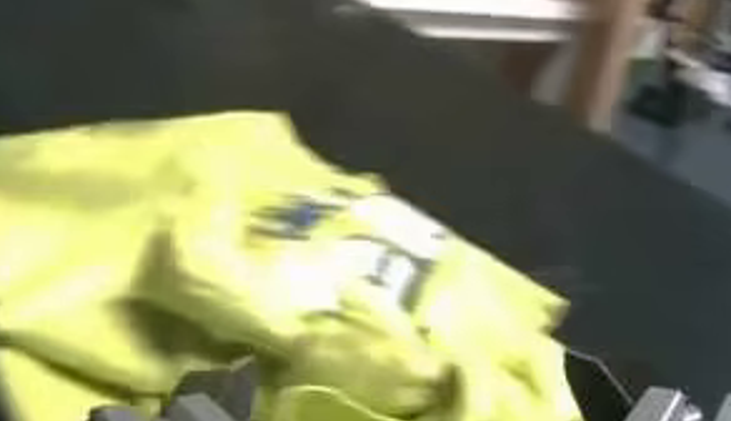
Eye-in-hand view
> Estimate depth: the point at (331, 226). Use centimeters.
34.8 cm from the camera.
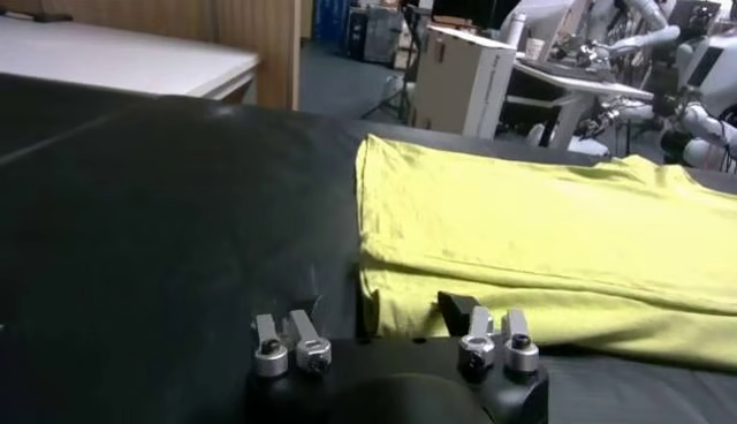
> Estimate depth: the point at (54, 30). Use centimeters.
94.7 cm from the camera.
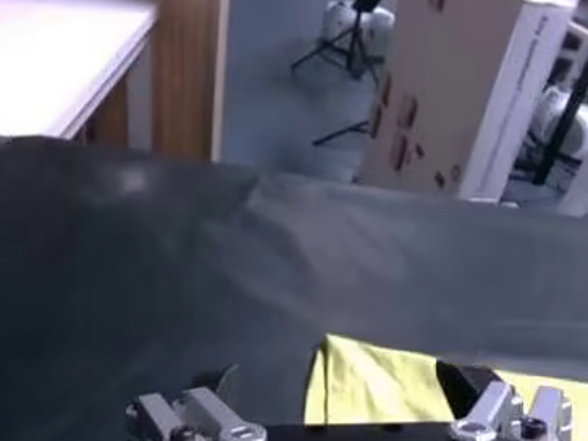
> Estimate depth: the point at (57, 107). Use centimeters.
54.2 cm from the camera.
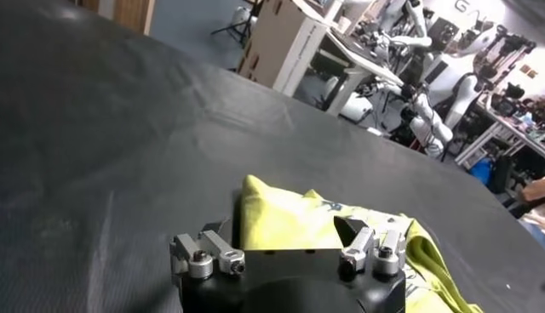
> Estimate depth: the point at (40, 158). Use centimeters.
25.0 cm from the camera.
